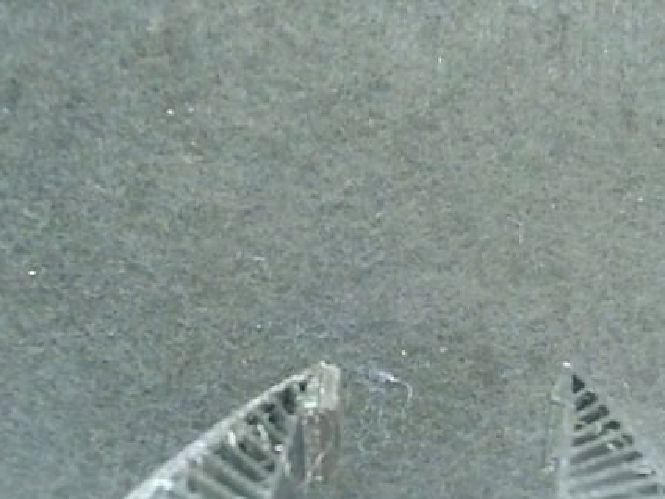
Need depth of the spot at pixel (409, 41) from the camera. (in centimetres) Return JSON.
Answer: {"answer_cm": 18.4}
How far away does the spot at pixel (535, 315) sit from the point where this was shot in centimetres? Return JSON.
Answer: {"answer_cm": 17.2}
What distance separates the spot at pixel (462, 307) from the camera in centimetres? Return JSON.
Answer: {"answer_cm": 17.3}
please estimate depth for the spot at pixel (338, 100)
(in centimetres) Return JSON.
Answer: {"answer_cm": 18.4}
